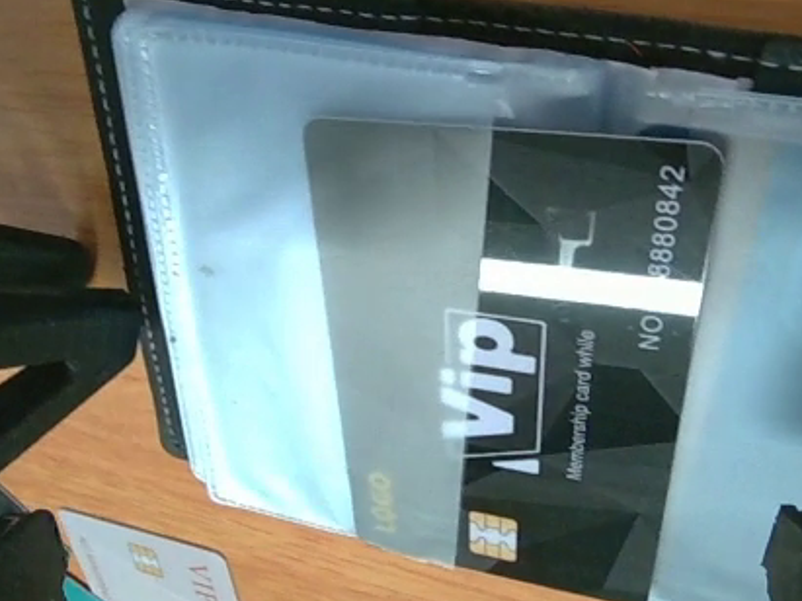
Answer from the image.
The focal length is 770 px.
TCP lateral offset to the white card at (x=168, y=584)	Left 66 millimeters.
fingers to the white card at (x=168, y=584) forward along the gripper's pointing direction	79 millimeters.
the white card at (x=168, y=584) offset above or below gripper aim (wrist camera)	Down 92 millimeters.
